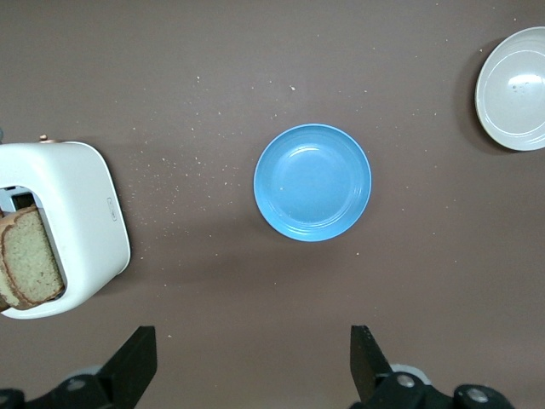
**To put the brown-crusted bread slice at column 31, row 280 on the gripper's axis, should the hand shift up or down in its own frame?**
The gripper should go down.

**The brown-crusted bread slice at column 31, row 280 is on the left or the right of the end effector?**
Left, no doubt.

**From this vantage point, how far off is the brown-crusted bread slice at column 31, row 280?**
I'd say 0.366 meters.

